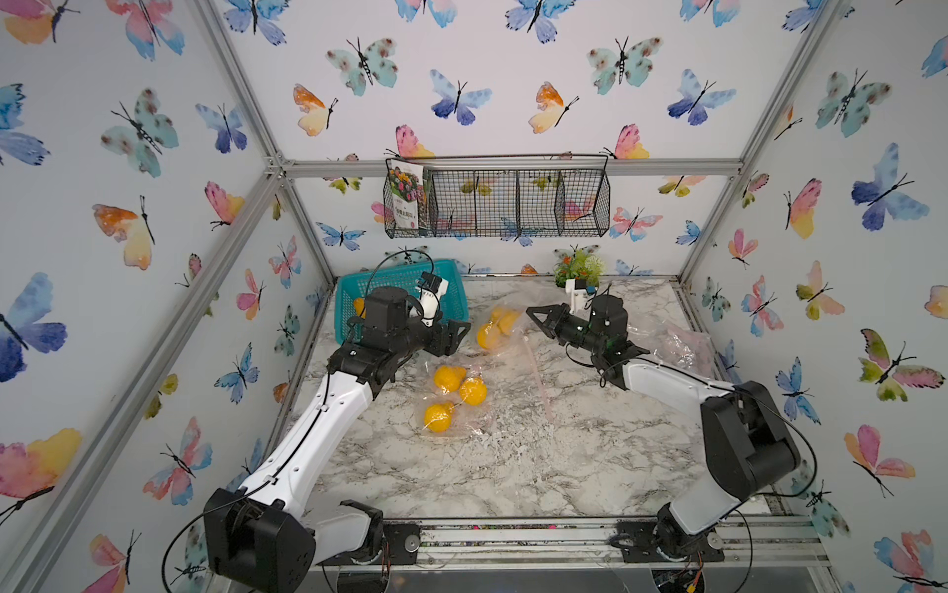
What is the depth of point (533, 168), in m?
0.937
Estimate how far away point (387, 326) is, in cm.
57.6
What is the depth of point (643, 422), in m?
0.922
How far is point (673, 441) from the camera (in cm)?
89.4
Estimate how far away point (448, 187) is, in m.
0.973
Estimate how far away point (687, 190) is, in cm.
102.9
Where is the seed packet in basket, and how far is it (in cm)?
(406, 188), 90.8 cm
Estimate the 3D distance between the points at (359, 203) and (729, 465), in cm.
101.3
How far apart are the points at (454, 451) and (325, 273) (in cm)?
72.6
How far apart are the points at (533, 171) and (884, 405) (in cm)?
82.0
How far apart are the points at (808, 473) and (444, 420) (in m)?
0.787
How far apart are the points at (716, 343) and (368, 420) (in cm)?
102.1
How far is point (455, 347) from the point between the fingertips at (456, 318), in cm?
9.0
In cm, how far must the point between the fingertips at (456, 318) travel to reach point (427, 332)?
11.2
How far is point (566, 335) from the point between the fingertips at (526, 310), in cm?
12.0
